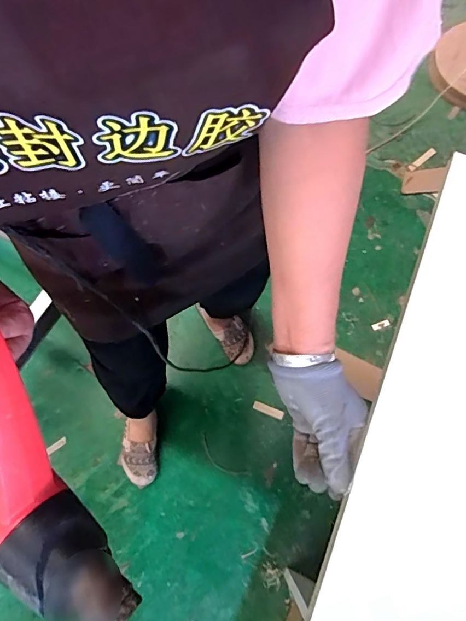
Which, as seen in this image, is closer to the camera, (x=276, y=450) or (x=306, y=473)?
(x=306, y=473)

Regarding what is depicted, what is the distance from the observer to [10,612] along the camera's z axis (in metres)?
1.054

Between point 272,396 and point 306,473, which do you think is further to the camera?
point 272,396

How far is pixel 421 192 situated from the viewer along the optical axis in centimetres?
143.6

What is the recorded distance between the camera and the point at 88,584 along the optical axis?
0.300 m

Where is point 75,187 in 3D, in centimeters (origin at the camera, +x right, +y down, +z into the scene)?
(-8.6, -6.7, 23.5)

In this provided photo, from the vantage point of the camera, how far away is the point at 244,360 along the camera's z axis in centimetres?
122.1

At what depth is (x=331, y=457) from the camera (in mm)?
385

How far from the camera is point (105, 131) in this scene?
0.191 m

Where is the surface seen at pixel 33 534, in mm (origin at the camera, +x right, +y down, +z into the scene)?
(-139, 157, 303)

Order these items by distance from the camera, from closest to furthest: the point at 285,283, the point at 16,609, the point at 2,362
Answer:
the point at 2,362 < the point at 285,283 < the point at 16,609

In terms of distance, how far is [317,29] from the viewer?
0.557 ft

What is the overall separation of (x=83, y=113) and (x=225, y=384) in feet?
3.469

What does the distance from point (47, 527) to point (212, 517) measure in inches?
34.71

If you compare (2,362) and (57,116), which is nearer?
(57,116)

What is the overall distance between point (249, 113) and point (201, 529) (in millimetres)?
1095

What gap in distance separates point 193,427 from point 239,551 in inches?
12.59

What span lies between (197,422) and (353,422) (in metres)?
0.827

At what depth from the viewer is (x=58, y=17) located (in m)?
0.146

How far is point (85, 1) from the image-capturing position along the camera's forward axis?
0.144 metres

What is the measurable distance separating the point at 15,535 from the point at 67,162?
0.844 feet

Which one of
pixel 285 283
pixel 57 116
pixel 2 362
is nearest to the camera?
pixel 57 116

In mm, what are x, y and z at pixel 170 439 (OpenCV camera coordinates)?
(-166, 346, 1161)
